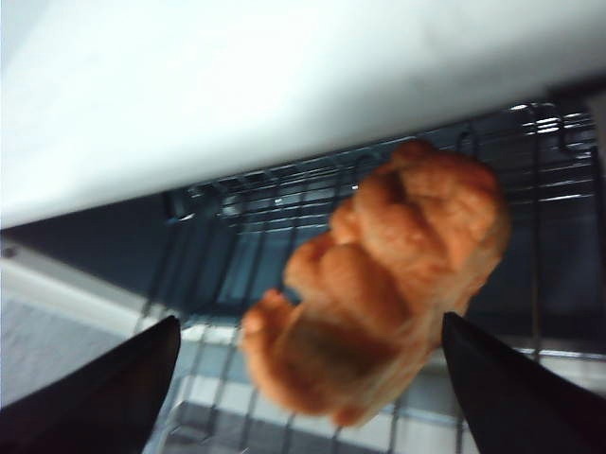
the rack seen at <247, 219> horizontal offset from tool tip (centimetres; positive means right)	-4.8
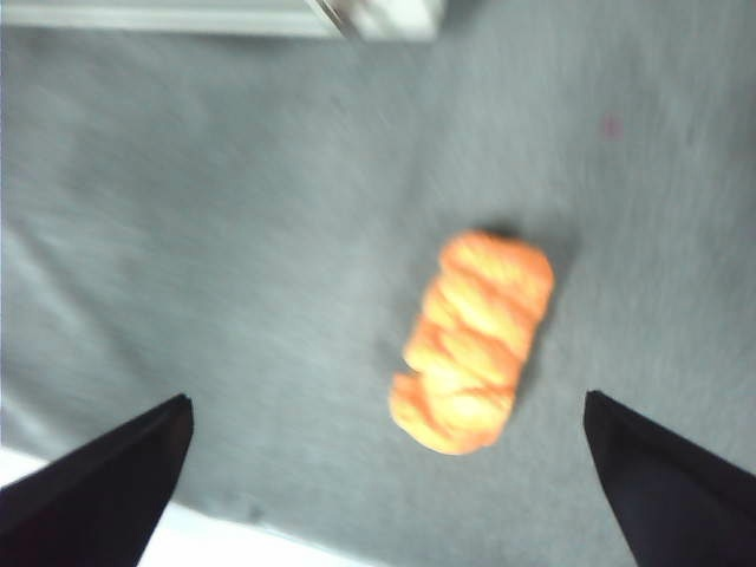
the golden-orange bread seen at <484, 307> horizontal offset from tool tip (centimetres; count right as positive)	4.4
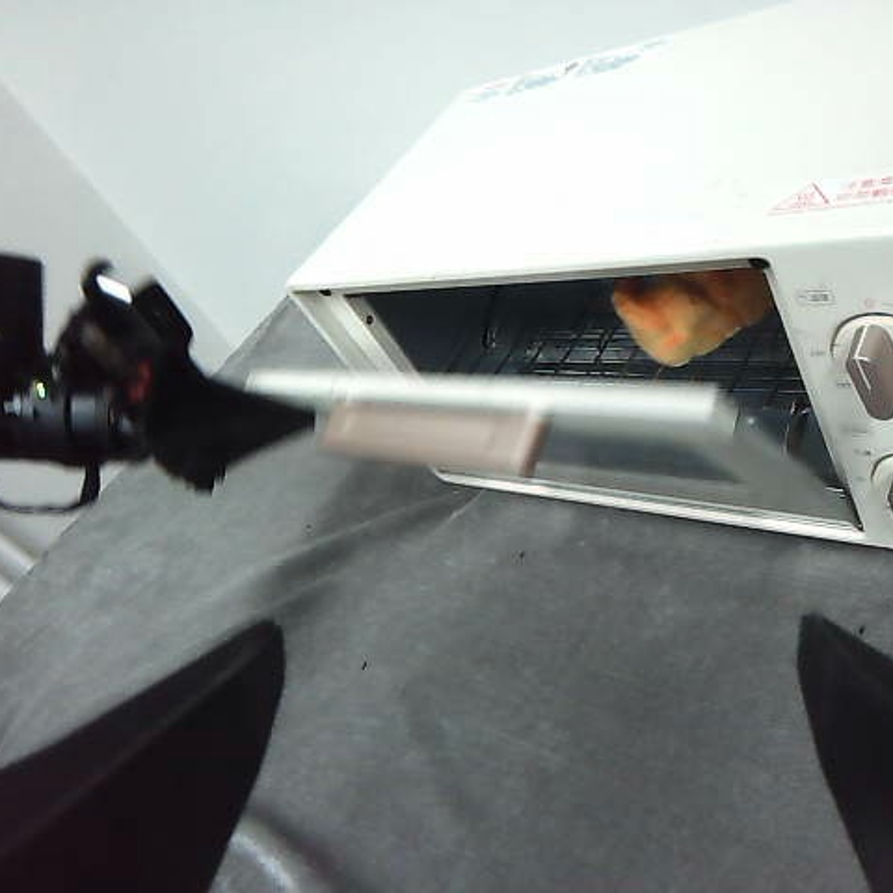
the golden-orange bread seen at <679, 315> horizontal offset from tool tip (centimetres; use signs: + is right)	6.3
